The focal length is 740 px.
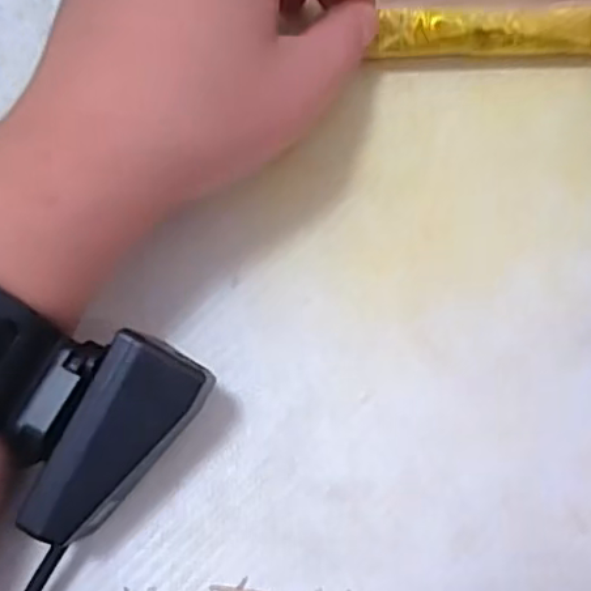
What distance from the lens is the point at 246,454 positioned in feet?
0.846

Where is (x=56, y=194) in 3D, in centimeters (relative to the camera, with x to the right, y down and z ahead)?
(-6.7, -2.7, 21.7)

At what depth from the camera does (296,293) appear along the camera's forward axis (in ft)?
0.911

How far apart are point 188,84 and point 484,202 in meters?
0.120

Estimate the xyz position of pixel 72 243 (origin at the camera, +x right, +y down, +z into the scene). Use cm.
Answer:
(-6.4, -1.4, 21.8)

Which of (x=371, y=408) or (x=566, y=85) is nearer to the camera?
(x=371, y=408)

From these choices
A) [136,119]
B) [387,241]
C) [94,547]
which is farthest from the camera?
[387,241]

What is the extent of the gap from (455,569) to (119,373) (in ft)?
0.426

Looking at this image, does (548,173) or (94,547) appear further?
(548,173)

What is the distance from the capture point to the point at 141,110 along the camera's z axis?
222 mm

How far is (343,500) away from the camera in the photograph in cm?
25.0

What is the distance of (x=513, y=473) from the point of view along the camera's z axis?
0.823 feet

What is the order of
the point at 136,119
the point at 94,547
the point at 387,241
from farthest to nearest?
the point at 387,241 > the point at 94,547 > the point at 136,119

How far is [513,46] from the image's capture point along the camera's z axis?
0.292 meters

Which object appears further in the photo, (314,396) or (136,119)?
(314,396)

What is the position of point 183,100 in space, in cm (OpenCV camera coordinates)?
(-3.2, -5.4, 22.3)

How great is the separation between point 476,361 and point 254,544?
10.3 cm

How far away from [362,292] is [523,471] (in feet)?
0.284

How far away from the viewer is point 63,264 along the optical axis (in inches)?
8.56

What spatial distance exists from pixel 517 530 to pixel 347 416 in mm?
71

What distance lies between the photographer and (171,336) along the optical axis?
26.9 cm

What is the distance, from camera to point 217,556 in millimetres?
247

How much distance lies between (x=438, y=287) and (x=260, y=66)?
99mm
